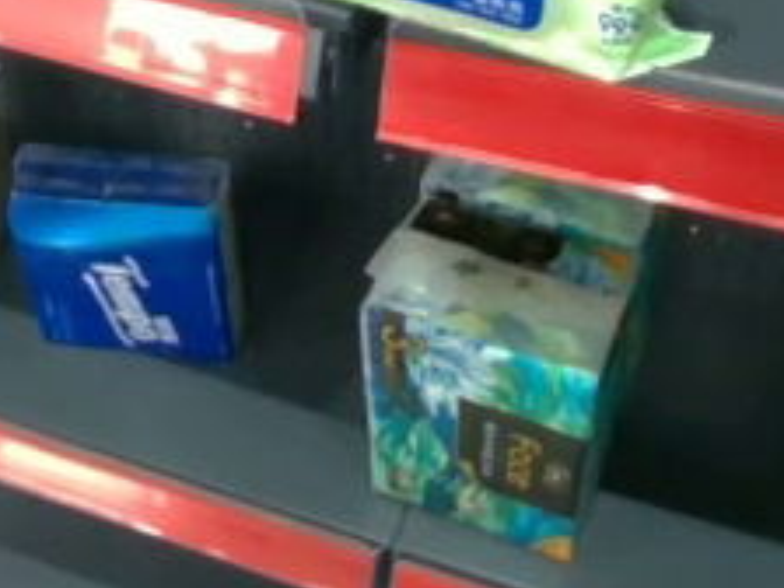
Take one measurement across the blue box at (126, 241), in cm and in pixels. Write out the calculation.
Real size: about 12.4 cm
Opposite edges: (118, 349), (134, 157)
Size in the image = sqrt((134 - 118)^2 + (349 - 157)^2) = 193 px
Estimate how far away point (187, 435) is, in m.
0.695
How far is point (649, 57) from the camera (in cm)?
39.4
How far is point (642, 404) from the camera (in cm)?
73.8
